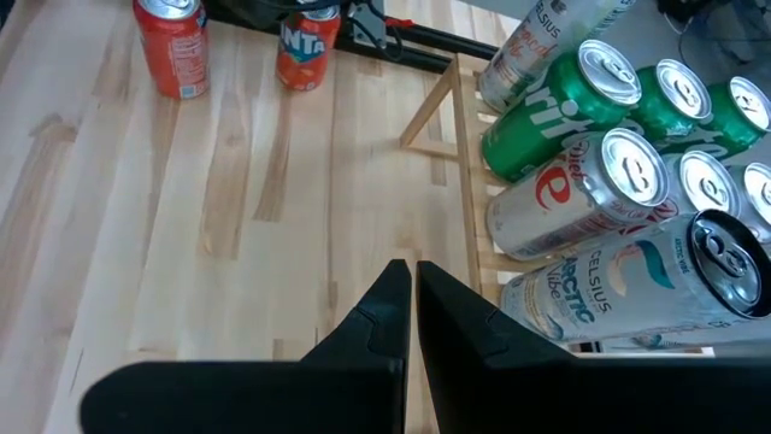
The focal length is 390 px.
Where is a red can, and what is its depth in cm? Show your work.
Location: (177, 47)
Edge pixels: (145, 49), (207, 48)
Apparent span = √((207 − 145)² + (49 − 48)²) = 62 px
Actual span ≈ 6.0 cm
Distance from the camera = focal length × actual span / apparent span = 390 × 6.0 / 62 = 37.7 cm
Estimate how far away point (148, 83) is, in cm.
45.7
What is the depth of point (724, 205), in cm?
26.1
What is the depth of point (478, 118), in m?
0.387
